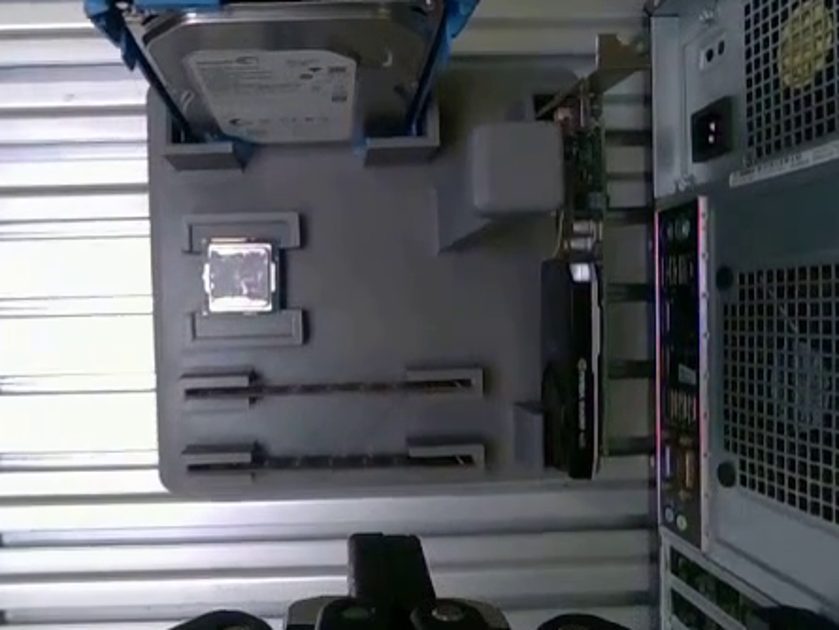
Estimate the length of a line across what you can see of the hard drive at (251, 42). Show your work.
Physical span: about 11.0 cm
Edges: (115, 42), (447, 44)
Span in pixels = sqrt((447 - 115)^2 + (44 - 42)^2) = 332 px
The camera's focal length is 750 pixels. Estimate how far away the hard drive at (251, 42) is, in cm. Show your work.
Depth = focal length * physical span / span in pixels = 750 * 11.0 / 332 = 24.8 cm
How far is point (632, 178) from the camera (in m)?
0.380
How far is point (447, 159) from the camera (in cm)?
37.1
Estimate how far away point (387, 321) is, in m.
0.371
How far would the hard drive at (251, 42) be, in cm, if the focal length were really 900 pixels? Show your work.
Depth = focal length * physical span / span in pixels = 900 * 11.0 / 332 = 29.8 cm
